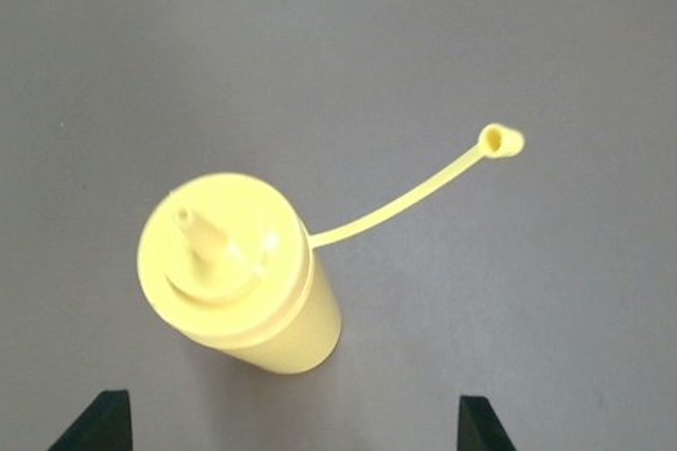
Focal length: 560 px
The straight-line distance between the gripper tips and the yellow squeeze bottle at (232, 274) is 4.8 centimeters.
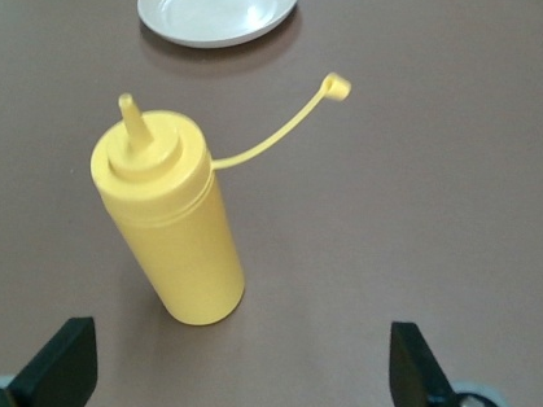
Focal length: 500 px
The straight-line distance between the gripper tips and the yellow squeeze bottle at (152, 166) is 11.0 centimeters.
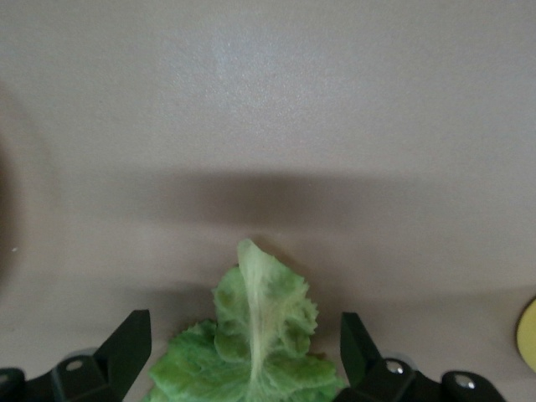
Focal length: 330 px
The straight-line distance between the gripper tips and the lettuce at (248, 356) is 4.0 centimeters.
